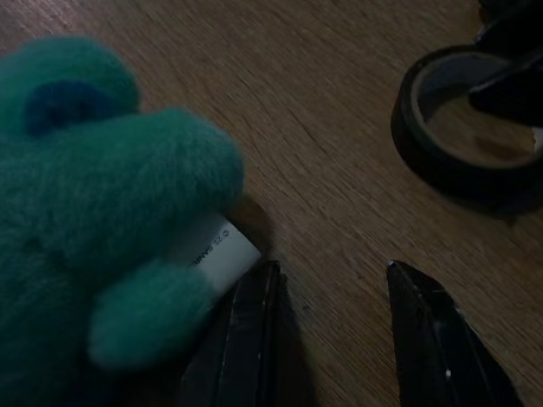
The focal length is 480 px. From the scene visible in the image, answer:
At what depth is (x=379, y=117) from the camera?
0.140 meters

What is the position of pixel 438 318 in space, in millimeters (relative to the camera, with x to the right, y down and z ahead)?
(30, 20, 82)

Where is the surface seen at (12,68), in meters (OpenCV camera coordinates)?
(-0.049, -0.026, 0.094)

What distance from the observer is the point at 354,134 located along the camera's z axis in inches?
5.39

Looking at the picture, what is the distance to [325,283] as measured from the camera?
115 millimetres

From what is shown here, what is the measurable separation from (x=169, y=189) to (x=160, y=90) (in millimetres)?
62

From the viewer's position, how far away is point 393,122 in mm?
136

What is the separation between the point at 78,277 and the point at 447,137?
10.5 centimetres

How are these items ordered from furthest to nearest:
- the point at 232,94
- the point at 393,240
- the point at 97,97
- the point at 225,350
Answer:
the point at 232,94 > the point at 393,240 > the point at 97,97 > the point at 225,350

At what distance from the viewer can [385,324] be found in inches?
4.35

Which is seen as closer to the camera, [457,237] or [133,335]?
[133,335]

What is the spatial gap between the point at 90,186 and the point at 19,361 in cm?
3.1

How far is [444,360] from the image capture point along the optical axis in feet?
0.244

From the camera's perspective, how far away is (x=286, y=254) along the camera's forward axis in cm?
11.9

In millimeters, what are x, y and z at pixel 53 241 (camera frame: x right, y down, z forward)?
(-36, 6, 80)

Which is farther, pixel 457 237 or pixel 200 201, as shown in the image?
pixel 457 237

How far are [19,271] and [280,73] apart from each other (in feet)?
0.318

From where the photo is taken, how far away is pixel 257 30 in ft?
0.515

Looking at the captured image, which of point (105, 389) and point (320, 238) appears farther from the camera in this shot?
point (320, 238)

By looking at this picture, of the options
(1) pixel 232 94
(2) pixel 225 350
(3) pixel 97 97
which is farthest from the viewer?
(1) pixel 232 94

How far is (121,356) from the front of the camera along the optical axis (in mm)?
86

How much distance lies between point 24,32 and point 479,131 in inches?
5.70
